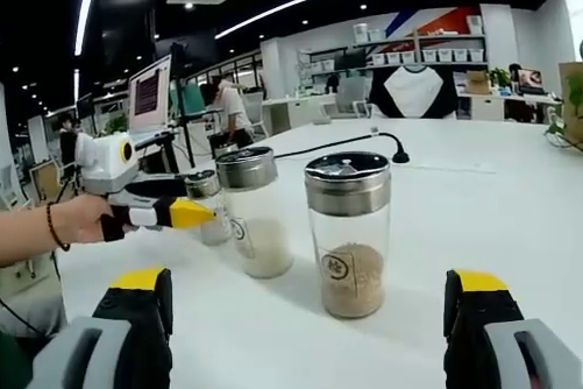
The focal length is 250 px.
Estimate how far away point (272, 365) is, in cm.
12.7
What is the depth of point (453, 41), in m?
3.751
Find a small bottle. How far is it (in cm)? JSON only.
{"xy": [203, 186], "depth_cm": 26.5}
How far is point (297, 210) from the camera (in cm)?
35.5
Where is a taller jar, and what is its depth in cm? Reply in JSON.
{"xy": [348, 183], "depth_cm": 12.8}
